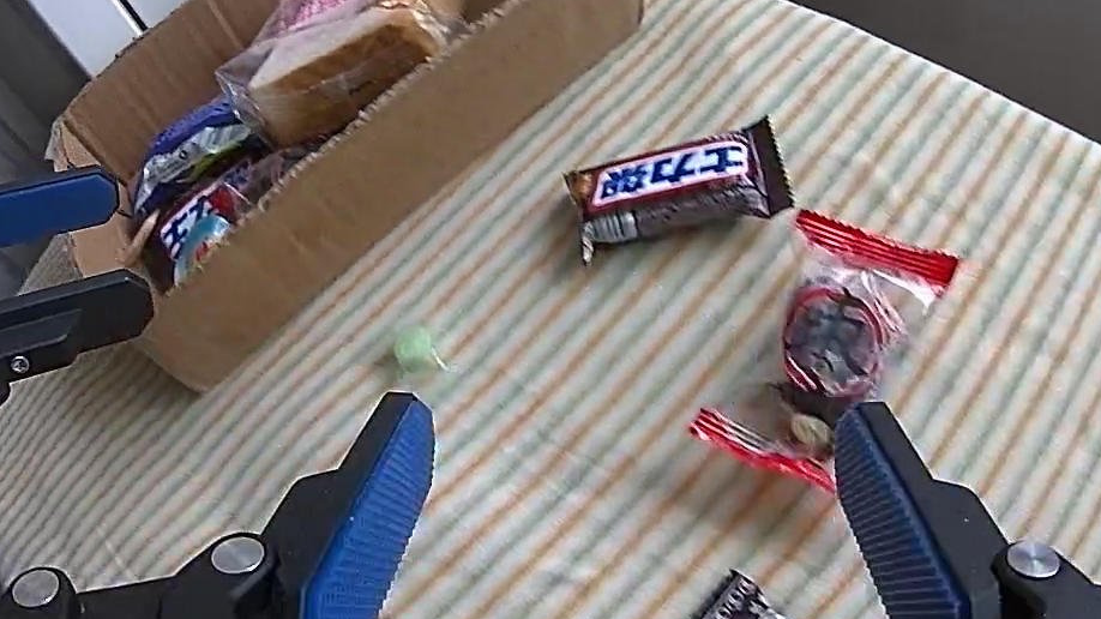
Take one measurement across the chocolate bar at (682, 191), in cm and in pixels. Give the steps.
Real size ≈ 7.3 cm
Edge pixels: (580, 220), (782, 164)
Size in pixels = √((782 − 580)² + (220 − 164)²) = 210 px
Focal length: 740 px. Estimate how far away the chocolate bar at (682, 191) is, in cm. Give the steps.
Distance from the camera = focal length × real size ÷ size in pixels = 740 × 7.3 ÷ 210 = 25.7 cm
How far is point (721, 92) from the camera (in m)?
0.289
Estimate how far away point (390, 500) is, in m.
0.093
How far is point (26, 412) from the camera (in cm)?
26.6
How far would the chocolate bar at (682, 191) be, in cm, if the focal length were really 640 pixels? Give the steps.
Distance from the camera = focal length × real size ÷ size in pixels = 640 × 7.3 ÷ 210 = 22.2 cm
